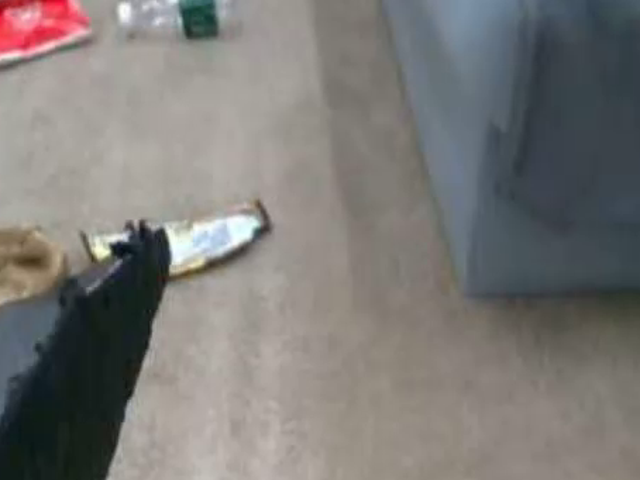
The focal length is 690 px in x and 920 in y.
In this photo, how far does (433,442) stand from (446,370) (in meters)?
0.072

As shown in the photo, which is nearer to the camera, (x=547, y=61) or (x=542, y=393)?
(x=547, y=61)

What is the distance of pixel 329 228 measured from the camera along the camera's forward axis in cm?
83.0

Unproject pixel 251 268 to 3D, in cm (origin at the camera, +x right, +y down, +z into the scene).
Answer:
(-7.4, 2.4, 78.6)

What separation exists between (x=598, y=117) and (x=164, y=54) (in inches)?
28.63

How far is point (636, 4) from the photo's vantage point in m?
0.523

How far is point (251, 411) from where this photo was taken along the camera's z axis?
0.661 m

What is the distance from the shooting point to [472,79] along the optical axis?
594 millimetres

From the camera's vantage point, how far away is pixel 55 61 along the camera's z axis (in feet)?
3.515

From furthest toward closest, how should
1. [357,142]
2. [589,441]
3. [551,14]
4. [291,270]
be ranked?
[357,142] > [291,270] > [589,441] > [551,14]

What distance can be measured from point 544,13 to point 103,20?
32.71 inches

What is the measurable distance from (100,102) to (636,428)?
0.767 metres

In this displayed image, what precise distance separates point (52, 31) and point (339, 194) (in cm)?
50.5

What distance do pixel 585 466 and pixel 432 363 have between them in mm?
168

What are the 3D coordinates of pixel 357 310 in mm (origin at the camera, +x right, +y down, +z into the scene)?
(43, 57, 745)

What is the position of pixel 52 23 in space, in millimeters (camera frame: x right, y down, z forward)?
(-395, -244, 1078)

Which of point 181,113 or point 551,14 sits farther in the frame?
point 181,113

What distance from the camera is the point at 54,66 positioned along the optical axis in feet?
3.475

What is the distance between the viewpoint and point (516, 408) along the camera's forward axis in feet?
2.163

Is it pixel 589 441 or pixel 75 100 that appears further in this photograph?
pixel 75 100

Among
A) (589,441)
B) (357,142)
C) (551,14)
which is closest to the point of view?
(551,14)

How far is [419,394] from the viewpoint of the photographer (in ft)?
2.200

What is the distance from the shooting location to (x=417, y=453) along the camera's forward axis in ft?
2.063
